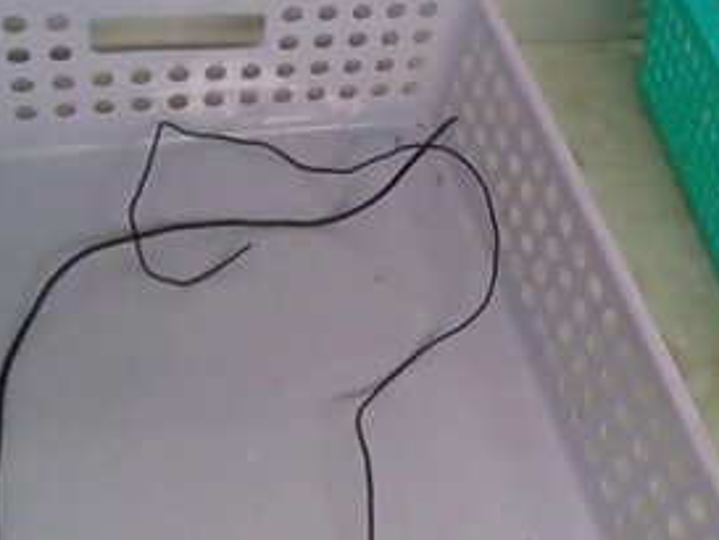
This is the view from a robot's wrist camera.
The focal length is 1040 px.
1. Which has the larger distance to the camera, the spot at x=699, y=277 or the spot at x=122, y=393? Reply in plain English.
The spot at x=699, y=277 lies farther out.
2. Find out if the spot at x=148, y=235 is farther than 730 mm from the camera
Nope
3. Estimate the true distance between the spot at x=122, y=393 and the spot at x=699, y=277. Measure in millimeters. Reply in plain English.
roughly 256 mm
4. Compute the norm of the vector from the spot at x=1, y=143 to the spot at x=148, y=235. Measure in millimeters. Reply in plain English.
Roughly 72 mm.
5. Estimate depth: the spot at x=1, y=143. Measure in millimeters. Reply in plain English.
443 mm, roughly.
6. Give the 3D distance separating the spot at x=343, y=109 and the spot at x=449, y=114. Measure in millimeters. Reply in plain English.
Around 48 mm, point to point.
7. What's the depth to the spot at x=343, y=109, in millimeters? Reply in plain English.
I'd say 477 mm.
